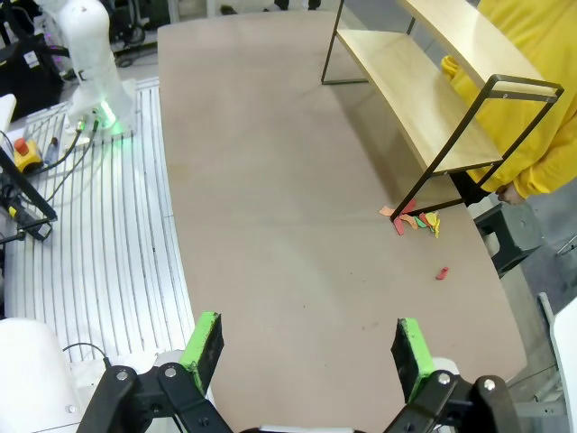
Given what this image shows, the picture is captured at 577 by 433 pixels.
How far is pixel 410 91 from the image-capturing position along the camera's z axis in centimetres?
49.5

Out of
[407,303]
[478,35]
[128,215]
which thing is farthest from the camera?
[128,215]

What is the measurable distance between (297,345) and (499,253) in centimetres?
78.6

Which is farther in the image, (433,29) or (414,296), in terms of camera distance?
(414,296)

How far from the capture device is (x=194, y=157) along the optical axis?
2.154 feet

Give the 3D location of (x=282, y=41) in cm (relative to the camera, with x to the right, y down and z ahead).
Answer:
(0.4, -51.4, 82.6)

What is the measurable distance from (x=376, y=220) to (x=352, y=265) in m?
0.097

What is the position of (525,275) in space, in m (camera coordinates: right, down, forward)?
(1.052, 0.215, 1.138)

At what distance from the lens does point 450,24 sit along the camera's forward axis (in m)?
0.332

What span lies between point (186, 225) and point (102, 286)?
0.958 ft

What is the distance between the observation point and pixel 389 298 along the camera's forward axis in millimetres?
508

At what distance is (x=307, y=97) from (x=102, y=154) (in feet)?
2.017

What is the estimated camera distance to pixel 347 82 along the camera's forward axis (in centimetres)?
73.7

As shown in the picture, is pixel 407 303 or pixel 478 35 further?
pixel 407 303

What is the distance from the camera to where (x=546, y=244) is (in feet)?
3.905

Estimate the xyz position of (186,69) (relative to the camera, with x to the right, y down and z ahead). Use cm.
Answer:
(-25.6, -42.2, 79.5)

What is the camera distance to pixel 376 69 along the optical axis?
20.59 inches

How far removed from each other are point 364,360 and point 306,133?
0.452 metres

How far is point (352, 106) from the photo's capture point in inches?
27.50

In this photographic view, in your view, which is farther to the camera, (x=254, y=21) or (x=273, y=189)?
(x=254, y=21)

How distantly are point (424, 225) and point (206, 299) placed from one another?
401mm

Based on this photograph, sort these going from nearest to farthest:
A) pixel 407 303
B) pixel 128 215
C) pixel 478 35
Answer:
pixel 478 35
pixel 407 303
pixel 128 215

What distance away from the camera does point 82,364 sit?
596mm
